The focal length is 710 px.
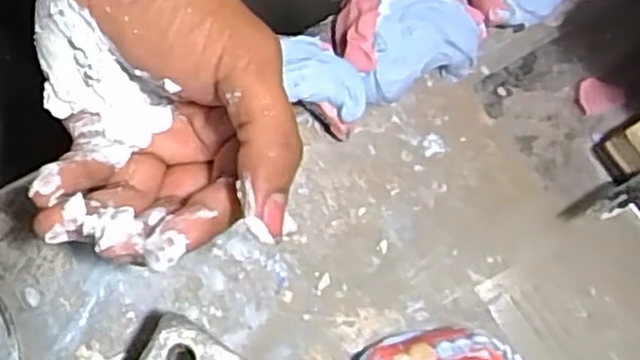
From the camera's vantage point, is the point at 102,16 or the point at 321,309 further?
the point at 321,309

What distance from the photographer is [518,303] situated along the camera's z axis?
35.9 cm

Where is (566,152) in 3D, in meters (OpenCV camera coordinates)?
(0.118, -0.016, 0.389)

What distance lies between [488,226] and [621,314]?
0.066m

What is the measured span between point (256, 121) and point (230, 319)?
0.127 m

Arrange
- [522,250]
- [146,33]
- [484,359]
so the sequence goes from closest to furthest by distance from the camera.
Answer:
1. [146,33]
2. [484,359]
3. [522,250]

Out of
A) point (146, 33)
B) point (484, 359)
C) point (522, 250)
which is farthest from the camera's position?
point (522, 250)

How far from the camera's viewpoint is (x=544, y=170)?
38.5 cm

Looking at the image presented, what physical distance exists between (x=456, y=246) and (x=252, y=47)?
0.167 metres

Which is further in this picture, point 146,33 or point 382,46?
point 382,46

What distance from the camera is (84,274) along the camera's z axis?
319mm

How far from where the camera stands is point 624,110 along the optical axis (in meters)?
0.401

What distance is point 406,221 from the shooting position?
363 mm

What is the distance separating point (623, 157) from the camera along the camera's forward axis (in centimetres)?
37.8

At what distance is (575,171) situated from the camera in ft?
1.271

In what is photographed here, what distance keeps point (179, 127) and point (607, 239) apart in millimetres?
220

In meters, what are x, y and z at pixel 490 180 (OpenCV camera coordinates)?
(0.080, -0.002, 0.378)

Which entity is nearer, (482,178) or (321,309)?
(321,309)

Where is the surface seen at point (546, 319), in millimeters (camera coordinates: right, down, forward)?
(97, 60, 361)

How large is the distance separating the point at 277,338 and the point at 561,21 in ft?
0.745

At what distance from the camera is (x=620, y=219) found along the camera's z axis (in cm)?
38.5

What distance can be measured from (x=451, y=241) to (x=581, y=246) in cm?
6.6

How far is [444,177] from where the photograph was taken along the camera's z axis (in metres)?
0.373
